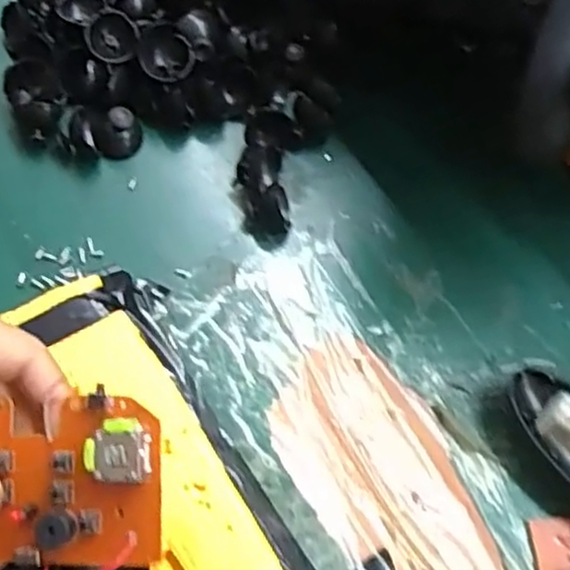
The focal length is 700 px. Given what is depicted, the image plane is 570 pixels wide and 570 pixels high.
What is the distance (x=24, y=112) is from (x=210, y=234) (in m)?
0.12

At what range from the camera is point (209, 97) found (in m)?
0.38

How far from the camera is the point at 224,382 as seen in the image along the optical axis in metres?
0.33

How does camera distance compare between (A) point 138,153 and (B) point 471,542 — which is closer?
(B) point 471,542

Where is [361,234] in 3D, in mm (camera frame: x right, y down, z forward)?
(38, -27, 379)

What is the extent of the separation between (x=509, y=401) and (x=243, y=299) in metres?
0.13

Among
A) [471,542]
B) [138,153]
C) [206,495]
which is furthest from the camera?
[138,153]

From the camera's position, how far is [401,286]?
372 millimetres

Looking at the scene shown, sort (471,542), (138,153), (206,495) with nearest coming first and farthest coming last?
(206,495) < (471,542) < (138,153)

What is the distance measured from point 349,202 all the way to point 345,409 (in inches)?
4.48

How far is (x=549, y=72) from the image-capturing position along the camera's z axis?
0.890 feet

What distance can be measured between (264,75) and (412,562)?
0.25m

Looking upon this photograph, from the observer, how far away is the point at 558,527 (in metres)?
0.33

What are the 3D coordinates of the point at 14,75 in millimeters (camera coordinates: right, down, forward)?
(-147, -114, 358)

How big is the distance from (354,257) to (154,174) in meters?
0.11

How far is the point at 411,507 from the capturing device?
0.33 metres

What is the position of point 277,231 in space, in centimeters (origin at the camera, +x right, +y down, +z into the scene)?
(-0.5, -2.8, 36.6)

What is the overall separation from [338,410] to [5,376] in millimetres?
157

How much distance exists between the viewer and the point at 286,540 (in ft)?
1.02

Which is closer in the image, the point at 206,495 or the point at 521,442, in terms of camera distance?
the point at 206,495

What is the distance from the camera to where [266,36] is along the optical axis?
0.39 metres

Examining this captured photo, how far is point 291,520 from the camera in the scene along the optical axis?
315 millimetres
